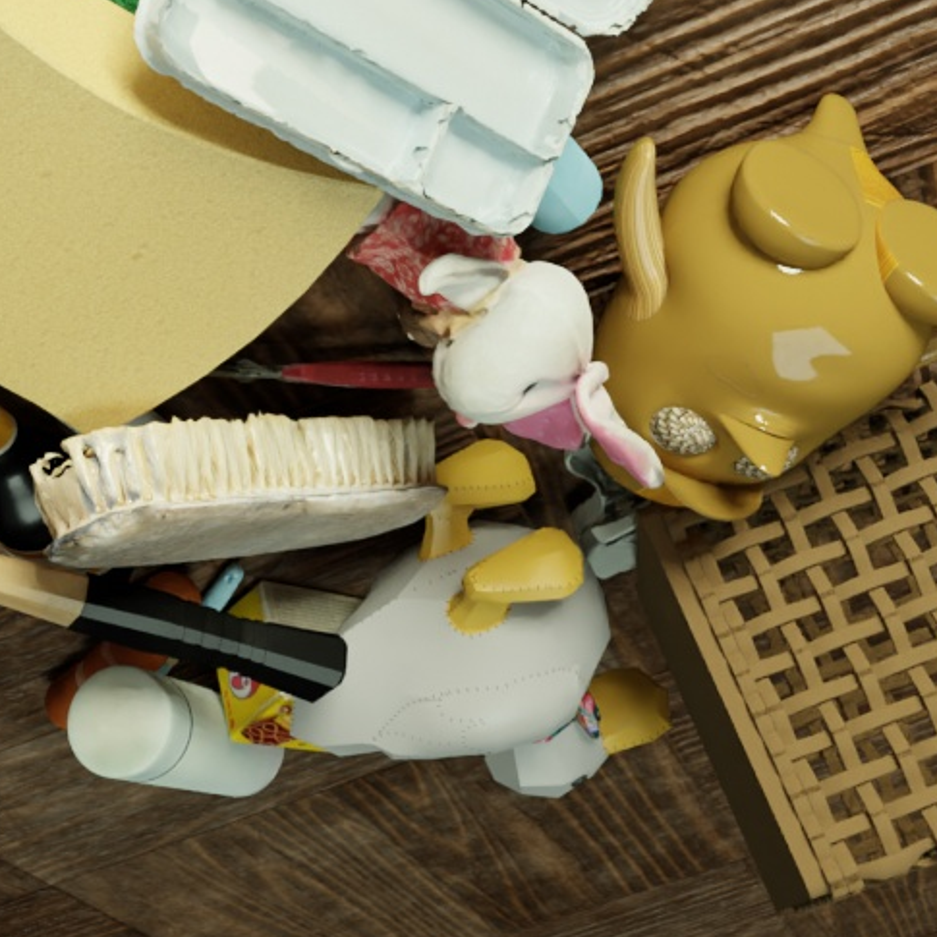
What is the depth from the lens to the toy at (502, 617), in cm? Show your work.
Edges: (468, 445), (645, 744)
Actual span across the line of sight ≈ 20.8 cm
Apparent span = √((645 - 468)² + (744 - 445)²) = 347 px
Focal length ≈ 1770 px
Depth = focal length × actual span / apparent span = 1770 × 20.8 / 347 = 106.1 cm
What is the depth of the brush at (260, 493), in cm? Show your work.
Edges: (36, 504), (437, 461)
Actual span across the line of sight ≈ 20.1 cm
Apparent span = √((437 - 36)² + (504 - 461)²) = 403 px
Depth = focal length × actual span / apparent span = 1770 × 20.1 / 403 = 88.3 cm
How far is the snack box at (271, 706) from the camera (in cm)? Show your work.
Edges: (297, 586), (270, 747)
Actual span across the line of sight ≈ 10.3 cm
Apparent span = √((297 - 270)² + (747 - 586)²) = 163 px
Depth = focal length × actual span / apparent span = 1770 × 10.3 / 163 = 111.8 cm
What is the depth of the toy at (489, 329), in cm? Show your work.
Edges: (386, 211), (663, 484)
Actual span across the line of sight ≈ 17.6 cm
Apparent span = √((663 - 386)² + (484 - 211)²) = 389 px
Depth = focal length × actual span / apparent span = 1770 × 17.6 / 389 = 80.1 cm
